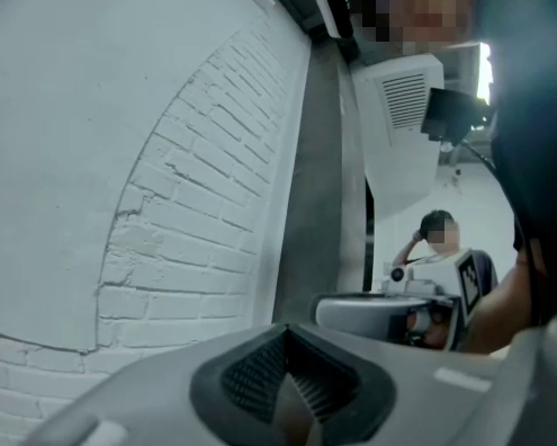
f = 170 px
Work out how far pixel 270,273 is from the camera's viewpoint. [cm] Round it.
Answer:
53 centimetres
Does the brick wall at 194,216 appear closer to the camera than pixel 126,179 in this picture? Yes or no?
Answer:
no
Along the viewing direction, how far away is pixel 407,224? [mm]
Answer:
2552 millimetres
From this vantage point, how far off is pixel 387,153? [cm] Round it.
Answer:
212 centimetres
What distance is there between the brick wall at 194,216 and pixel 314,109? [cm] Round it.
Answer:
73 centimetres
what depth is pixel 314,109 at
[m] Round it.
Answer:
0.73 metres
